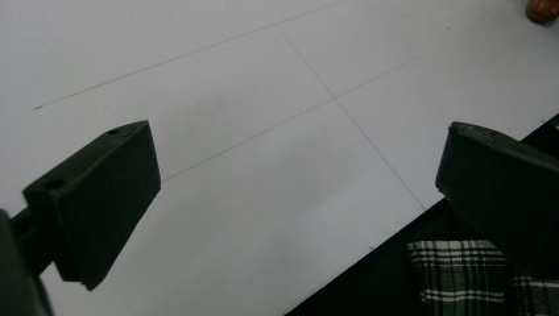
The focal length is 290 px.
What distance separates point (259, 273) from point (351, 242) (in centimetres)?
6.2

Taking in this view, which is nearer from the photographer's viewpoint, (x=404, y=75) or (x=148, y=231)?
(x=148, y=231)

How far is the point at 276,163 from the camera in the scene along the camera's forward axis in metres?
0.201

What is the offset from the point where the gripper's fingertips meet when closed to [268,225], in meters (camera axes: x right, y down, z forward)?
(-0.012, 0.048, 0.074)

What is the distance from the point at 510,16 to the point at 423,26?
109mm

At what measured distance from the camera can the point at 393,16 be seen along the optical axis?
28.4 cm

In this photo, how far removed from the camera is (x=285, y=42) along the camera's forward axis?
25.2 cm

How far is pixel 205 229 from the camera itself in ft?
0.579

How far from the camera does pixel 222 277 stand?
0.545ft

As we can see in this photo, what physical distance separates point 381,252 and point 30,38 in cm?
30.6

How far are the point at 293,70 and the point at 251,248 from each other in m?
0.147

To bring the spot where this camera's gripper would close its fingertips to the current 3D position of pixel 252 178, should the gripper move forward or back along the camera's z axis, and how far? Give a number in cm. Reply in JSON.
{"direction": "forward", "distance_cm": 8.7}

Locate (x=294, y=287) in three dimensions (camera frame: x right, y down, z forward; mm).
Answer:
(9, 77, 168)

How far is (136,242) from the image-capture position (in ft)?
0.553

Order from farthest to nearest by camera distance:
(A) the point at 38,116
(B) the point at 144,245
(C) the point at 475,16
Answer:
(C) the point at 475,16, (A) the point at 38,116, (B) the point at 144,245

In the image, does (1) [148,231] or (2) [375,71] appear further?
(2) [375,71]

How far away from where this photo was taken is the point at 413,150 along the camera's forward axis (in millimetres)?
219

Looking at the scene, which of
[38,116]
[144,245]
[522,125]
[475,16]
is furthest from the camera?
[475,16]

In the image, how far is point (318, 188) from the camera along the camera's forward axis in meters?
0.197

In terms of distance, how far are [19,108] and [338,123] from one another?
0.227 m

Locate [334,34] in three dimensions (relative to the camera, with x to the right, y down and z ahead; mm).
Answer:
(50, -114, 263)

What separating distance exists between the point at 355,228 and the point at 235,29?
194 mm

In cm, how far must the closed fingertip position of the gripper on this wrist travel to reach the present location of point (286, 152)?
9.9

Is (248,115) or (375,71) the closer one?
(248,115)

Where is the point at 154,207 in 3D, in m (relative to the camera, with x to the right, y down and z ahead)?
(-0.078, 0.031, 0.179)

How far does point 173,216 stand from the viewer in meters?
0.178

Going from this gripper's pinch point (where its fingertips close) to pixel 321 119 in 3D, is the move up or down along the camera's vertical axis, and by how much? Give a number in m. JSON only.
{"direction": "up", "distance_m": 0.026}
